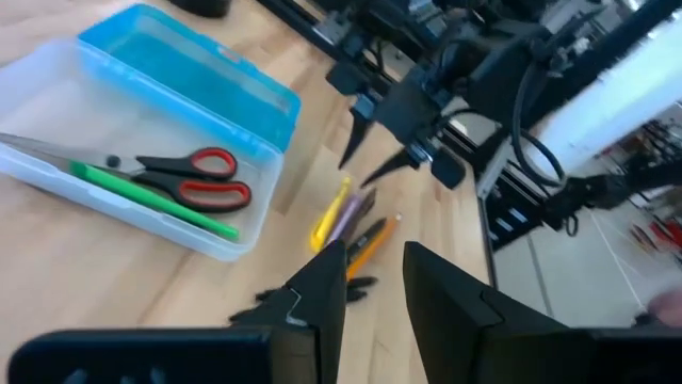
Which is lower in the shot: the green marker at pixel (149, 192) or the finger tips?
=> the finger tips
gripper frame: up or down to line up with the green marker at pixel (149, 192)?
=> down
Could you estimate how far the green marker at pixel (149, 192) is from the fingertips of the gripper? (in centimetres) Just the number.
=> 23.9
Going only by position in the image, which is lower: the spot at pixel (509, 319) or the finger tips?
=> the spot at pixel (509, 319)
